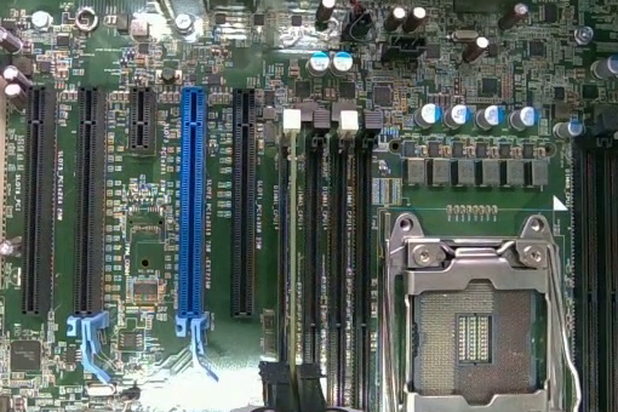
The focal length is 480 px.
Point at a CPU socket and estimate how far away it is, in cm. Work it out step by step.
Location: (475, 355)
Edges: (381, 336), (568, 339)
Apparent size = sqrt((568 - 381)^2 + (339 - 336)^2) = 187 px
True size: about 7.9 cm
Distance from the camera = focal length * true size / apparent size = 480 * 7.9 / 187 = 20.3 cm
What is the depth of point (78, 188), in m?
0.195
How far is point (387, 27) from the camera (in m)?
0.199
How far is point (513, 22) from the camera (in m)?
0.198
